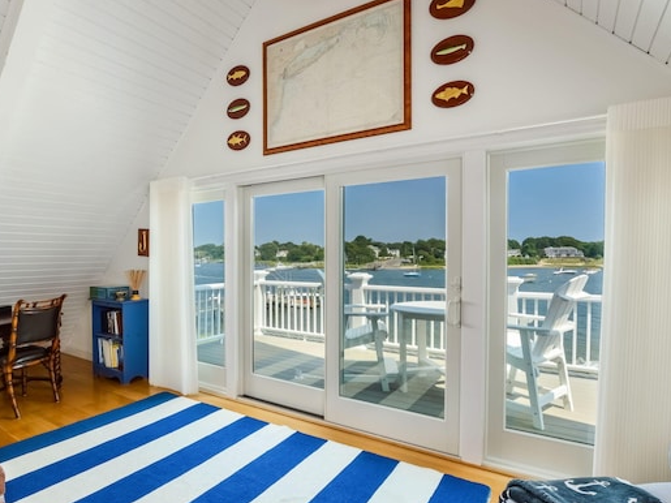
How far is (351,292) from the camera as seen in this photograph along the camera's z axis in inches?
111

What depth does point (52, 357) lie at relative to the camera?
330 cm

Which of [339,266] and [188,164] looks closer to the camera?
[339,266]

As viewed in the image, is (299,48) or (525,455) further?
(299,48)

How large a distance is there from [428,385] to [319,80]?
216 cm

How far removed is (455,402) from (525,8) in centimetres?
220

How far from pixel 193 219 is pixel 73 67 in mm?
1441

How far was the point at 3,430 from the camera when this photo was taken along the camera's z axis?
8.82 feet

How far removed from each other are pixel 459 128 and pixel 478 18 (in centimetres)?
59

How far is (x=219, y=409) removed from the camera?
308cm

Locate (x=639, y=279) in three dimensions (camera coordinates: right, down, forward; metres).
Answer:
(1.35, 0.12, 1.82)

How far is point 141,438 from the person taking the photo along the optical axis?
8.47ft

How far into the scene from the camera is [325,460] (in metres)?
2.35

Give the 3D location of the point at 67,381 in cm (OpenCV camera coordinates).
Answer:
(-260, 125, 377)

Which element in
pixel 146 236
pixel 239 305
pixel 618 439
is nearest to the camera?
pixel 618 439

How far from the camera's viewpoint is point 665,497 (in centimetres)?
135

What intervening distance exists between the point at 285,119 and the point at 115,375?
2.90 m

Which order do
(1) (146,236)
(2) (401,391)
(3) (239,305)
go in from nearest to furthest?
(2) (401,391)
(3) (239,305)
(1) (146,236)

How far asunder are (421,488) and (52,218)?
3541 millimetres

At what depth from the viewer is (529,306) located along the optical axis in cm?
228

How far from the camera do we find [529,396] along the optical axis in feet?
7.53

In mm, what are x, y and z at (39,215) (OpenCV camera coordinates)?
(-2509, -304, 3298)
